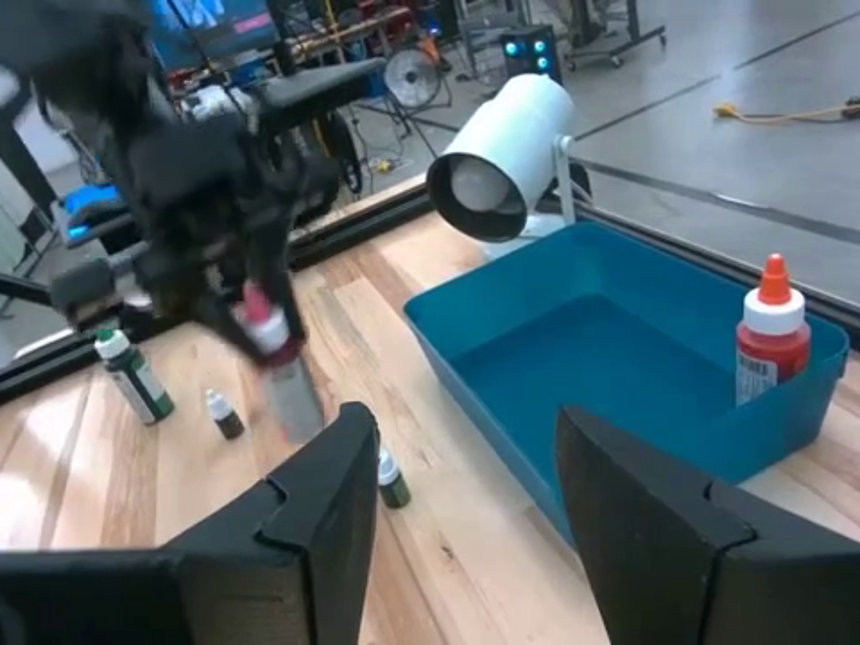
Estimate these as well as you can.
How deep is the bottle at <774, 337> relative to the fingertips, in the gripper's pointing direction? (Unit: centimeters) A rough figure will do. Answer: 19 centimeters.
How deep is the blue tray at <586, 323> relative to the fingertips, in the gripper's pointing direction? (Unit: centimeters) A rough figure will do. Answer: 38 centimeters.
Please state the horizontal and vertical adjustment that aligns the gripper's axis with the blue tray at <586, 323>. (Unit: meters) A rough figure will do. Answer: 0.14 meters to the right; 0.12 meters down.
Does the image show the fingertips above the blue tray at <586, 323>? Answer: No.
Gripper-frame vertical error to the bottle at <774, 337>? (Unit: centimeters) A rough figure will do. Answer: 6 centimeters down.
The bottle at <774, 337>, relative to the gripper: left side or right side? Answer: Right.
